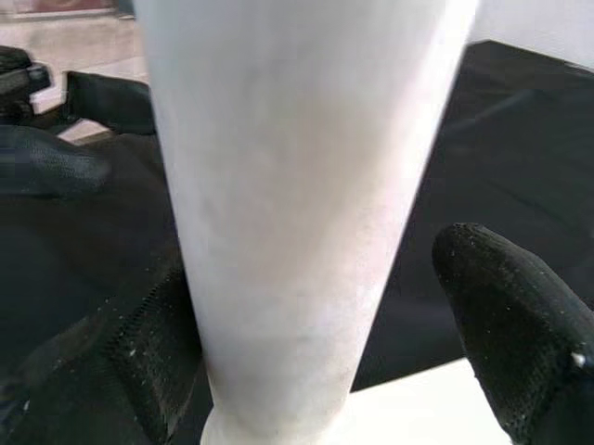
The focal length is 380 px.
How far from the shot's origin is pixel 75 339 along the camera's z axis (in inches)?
2.31

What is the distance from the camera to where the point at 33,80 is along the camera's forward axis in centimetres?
18.9

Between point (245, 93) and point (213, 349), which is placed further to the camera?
point (213, 349)

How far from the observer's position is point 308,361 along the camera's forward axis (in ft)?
0.22

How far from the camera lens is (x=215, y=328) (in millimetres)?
67

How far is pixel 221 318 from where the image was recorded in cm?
6.4

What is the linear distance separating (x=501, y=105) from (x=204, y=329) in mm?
511

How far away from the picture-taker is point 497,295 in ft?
0.23

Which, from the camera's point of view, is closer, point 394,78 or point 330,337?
point 394,78

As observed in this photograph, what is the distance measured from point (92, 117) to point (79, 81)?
0.061ft

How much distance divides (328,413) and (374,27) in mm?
79

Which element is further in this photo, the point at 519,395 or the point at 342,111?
the point at 519,395

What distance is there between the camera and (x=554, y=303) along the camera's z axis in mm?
62

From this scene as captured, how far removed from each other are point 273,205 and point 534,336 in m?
0.05

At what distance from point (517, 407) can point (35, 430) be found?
0.07m

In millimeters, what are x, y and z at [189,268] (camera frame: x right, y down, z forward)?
(-18, 8, 64)

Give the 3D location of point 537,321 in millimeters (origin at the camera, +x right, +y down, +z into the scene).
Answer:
(40, 17, 61)

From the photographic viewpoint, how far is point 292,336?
2.44 inches

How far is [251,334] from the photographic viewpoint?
63 millimetres

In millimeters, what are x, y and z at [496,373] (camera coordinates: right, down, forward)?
(38, 29, 71)

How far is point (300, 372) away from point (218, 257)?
0.03 metres
